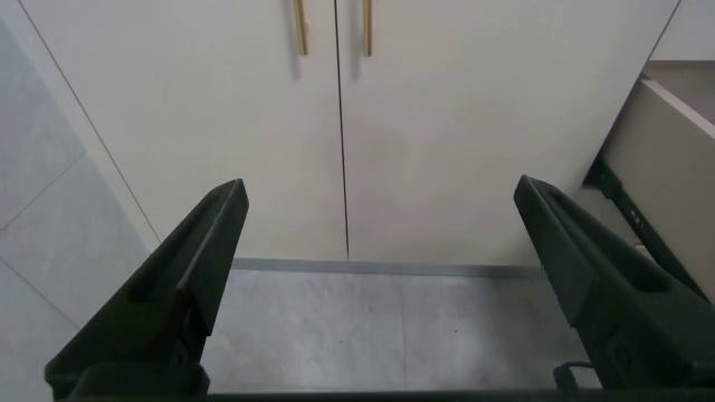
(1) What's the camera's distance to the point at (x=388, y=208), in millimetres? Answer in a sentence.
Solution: The distance between the lens and the point at (x=388, y=208) is 699 millimetres.
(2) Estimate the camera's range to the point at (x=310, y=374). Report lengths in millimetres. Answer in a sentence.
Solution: The point at (x=310, y=374) has a depth from the camera of 763 millimetres.
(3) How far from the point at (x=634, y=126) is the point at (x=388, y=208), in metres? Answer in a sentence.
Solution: From the point at (x=388, y=208) to the point at (x=634, y=126) it is 0.41 metres.
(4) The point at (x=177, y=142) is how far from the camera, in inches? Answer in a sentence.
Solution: From where the picture was taken, the point at (x=177, y=142) is about 24 inches away.
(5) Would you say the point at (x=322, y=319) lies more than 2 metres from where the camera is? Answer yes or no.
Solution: no
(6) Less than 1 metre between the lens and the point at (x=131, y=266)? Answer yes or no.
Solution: yes
